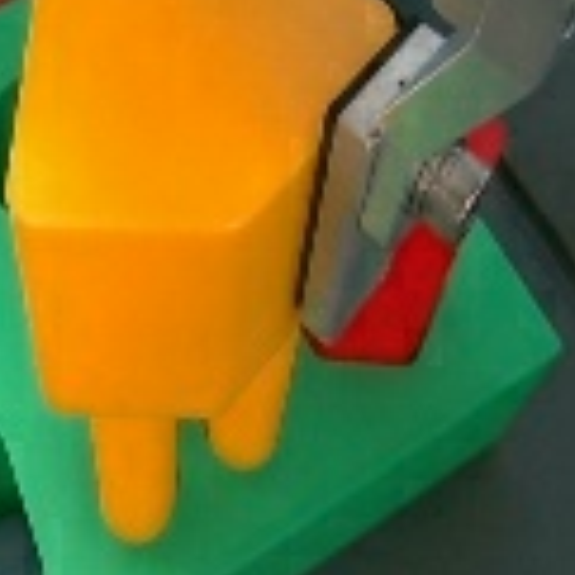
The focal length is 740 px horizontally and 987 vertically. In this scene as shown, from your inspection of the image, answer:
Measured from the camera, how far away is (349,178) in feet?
0.40

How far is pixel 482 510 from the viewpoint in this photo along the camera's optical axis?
262 millimetres

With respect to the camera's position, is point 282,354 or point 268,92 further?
point 282,354

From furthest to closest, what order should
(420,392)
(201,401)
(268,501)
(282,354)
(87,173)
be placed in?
(420,392)
(268,501)
(282,354)
(201,401)
(87,173)

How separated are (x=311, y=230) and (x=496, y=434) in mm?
152

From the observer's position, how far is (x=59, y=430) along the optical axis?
0.20 m

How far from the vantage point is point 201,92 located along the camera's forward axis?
119 mm

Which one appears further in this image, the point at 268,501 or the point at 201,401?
the point at 268,501

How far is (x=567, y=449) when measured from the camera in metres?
0.28

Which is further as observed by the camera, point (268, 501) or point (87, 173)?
point (268, 501)

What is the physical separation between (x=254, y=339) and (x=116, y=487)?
0.05 meters

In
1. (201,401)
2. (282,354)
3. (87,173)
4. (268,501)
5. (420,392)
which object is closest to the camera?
(87,173)

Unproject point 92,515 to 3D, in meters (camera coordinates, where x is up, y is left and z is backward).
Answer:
(-0.045, 0.051, -0.189)

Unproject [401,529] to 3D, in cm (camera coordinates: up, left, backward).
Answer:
(-6.0, -3.7, -25.5)

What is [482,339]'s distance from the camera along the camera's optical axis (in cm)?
23.1

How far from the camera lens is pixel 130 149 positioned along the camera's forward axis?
0.11m

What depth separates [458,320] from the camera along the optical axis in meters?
0.23

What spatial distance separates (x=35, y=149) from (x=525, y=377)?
0.17 meters

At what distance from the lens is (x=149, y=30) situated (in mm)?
123

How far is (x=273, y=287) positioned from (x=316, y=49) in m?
0.03

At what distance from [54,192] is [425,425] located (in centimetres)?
13.8

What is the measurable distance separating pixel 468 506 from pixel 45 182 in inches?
7.71

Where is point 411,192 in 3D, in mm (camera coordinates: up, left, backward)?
(11, -19, -123)
